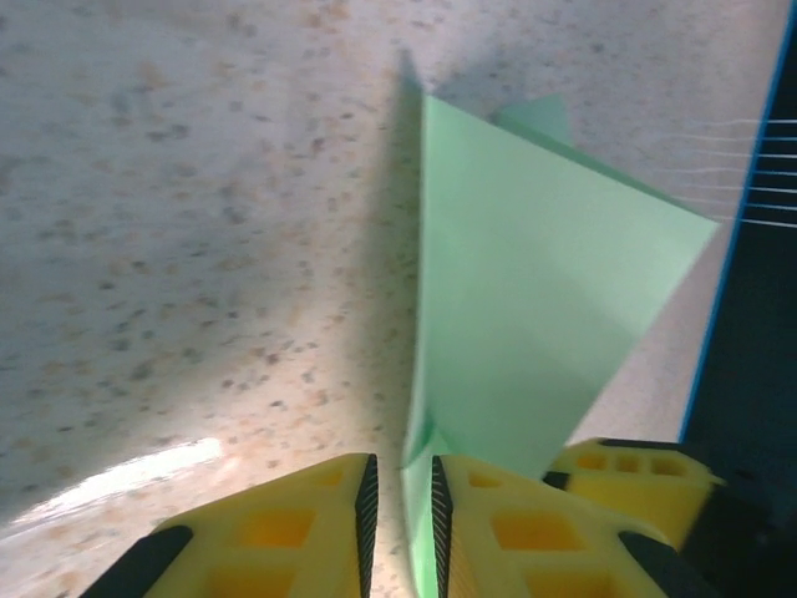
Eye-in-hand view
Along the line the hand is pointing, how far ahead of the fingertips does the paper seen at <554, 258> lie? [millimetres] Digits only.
51
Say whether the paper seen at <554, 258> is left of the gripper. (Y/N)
N
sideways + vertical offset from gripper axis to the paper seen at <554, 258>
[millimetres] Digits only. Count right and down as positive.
39, -24
